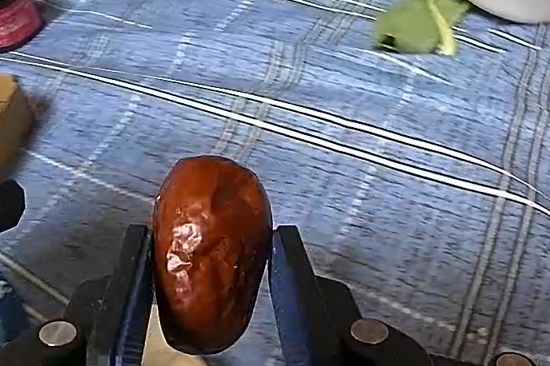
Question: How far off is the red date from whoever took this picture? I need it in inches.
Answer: 4.1 inches.

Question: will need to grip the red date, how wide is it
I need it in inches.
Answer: 1.0 inches.

